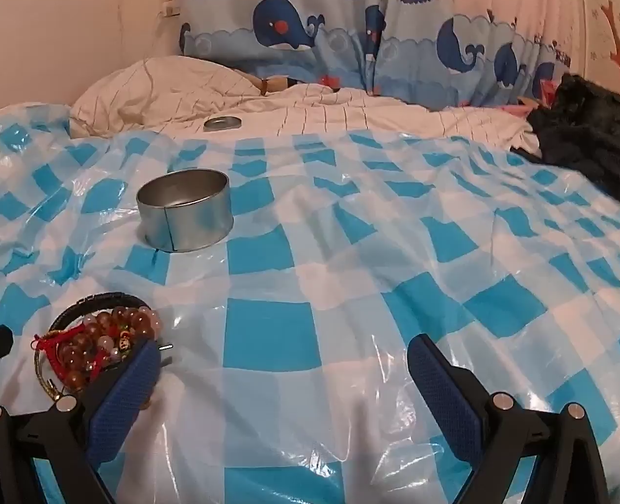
please estimate depth for the point at <280, 57> Approximately 99.5 centimetres.
Along the viewing direction, how far away is the point at <151, 166>? 36.6 centimetres or so.
Work out which of the point at <311, 158> and the point at <385, 394> is closer to the camera. The point at <385, 394>.
What is the range offset of the point at <324, 53> behind the point at <401, 434>? Approximately 81.8 centimetres.
